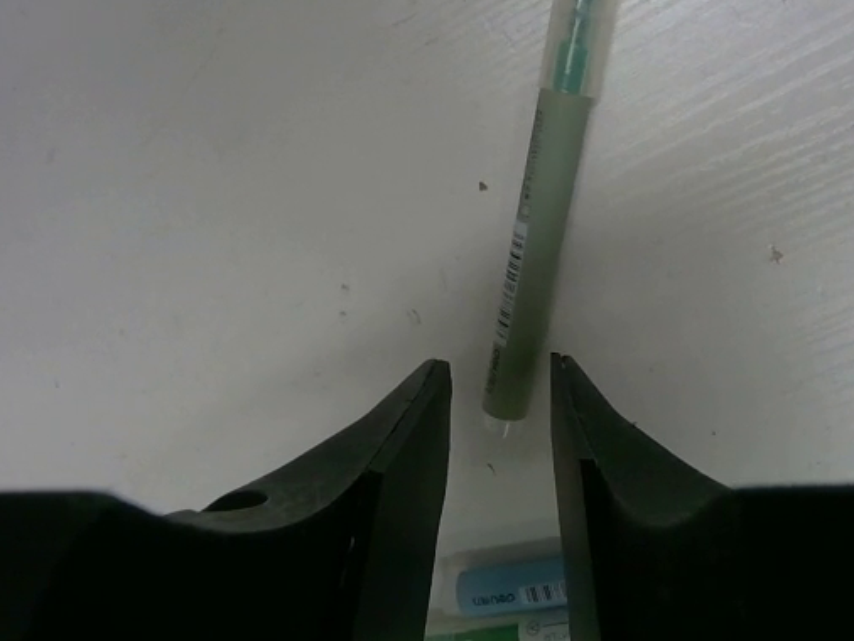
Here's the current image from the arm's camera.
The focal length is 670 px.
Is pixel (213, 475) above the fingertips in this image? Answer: no
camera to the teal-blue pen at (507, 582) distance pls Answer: 17.2 centimeters
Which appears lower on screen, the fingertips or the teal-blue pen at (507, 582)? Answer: the teal-blue pen at (507, 582)
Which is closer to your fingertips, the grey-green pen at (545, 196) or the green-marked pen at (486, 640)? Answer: the grey-green pen
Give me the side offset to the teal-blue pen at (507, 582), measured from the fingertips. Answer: 0.1 centimeters right
